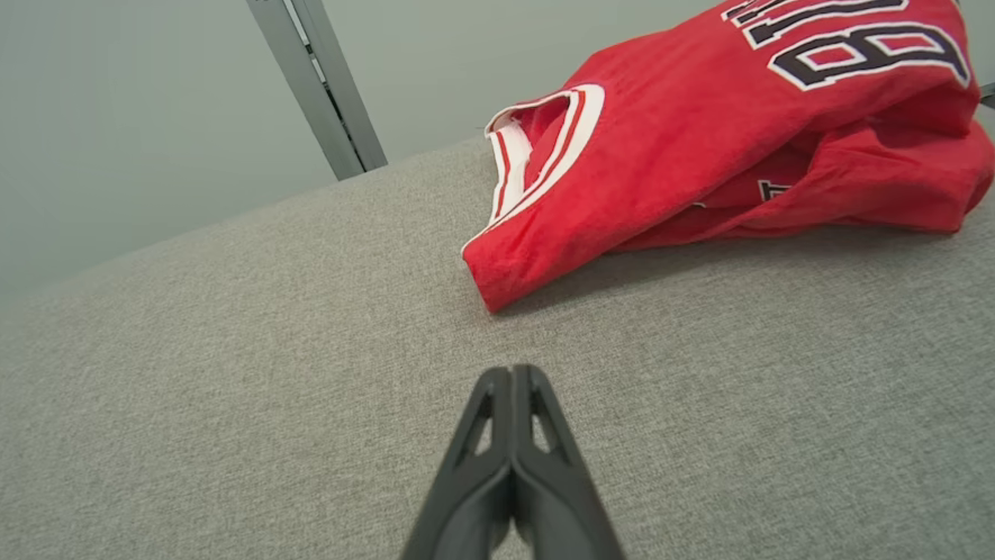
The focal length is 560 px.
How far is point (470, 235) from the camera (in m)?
0.30
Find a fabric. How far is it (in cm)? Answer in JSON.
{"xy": [99, 495], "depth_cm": 22.8}
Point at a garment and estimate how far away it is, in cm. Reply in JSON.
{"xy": [768, 122], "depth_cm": 20.5}
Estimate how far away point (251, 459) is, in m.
0.22
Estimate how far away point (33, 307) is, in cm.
39.2
